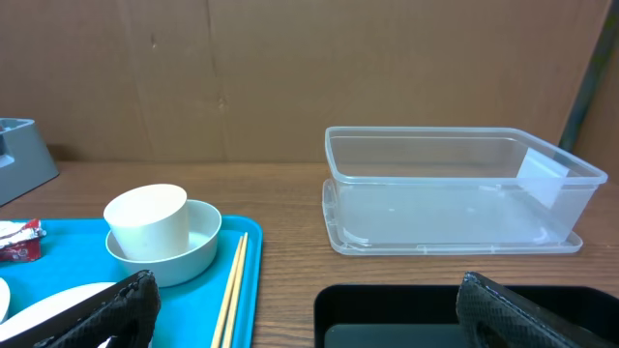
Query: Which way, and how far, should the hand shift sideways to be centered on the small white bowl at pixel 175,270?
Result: Maybe 13.6 centimetres left.
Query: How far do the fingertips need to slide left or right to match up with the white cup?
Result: 16.3 centimetres left, approximately.
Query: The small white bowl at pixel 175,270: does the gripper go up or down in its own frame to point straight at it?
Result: Go down.
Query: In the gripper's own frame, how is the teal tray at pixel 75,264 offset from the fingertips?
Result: Go 27.2 centimetres left, 17.8 centimetres down and 21.3 centimetres forward.
